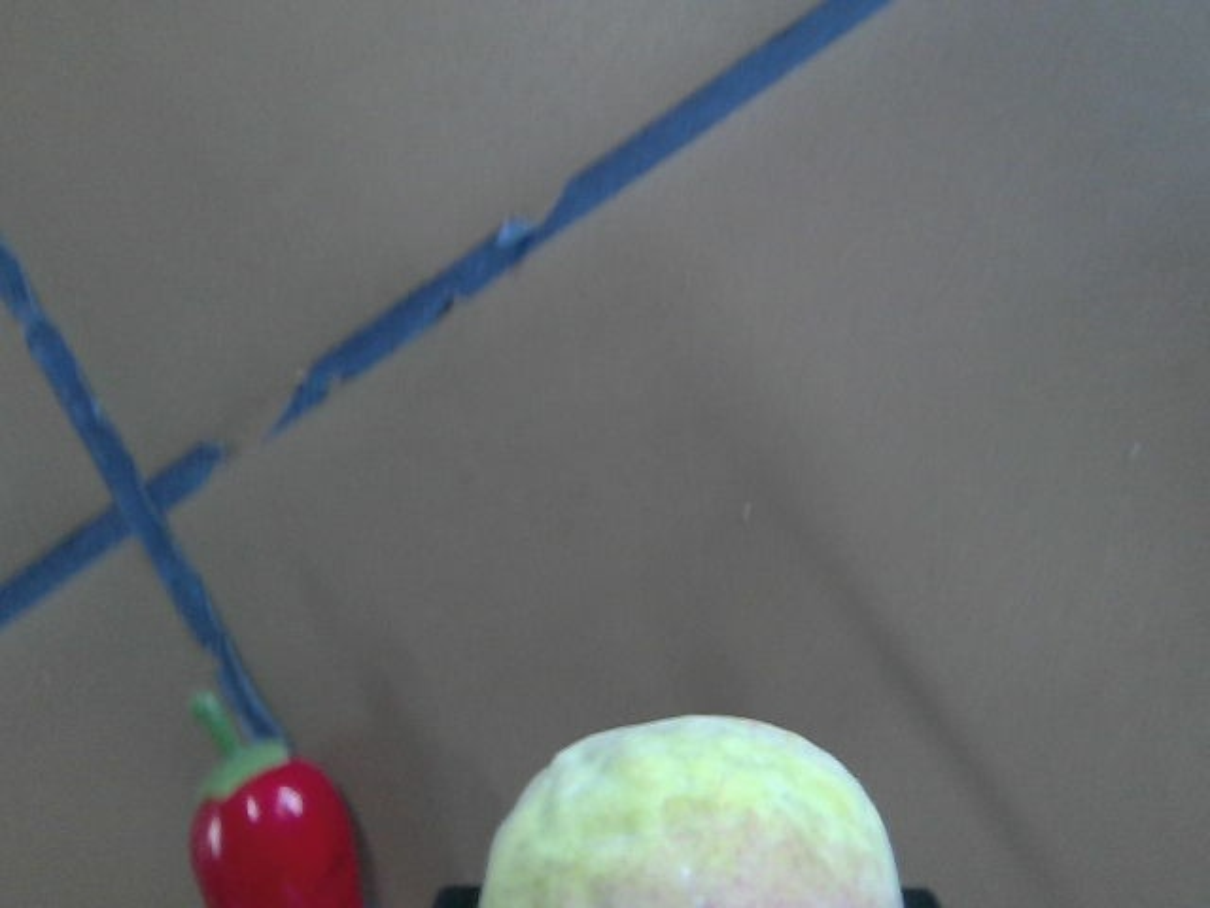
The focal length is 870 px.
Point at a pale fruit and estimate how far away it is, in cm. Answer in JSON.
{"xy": [691, 812], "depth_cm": 12.5}
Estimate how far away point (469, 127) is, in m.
0.225
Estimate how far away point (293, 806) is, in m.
0.196
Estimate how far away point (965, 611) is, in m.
0.205
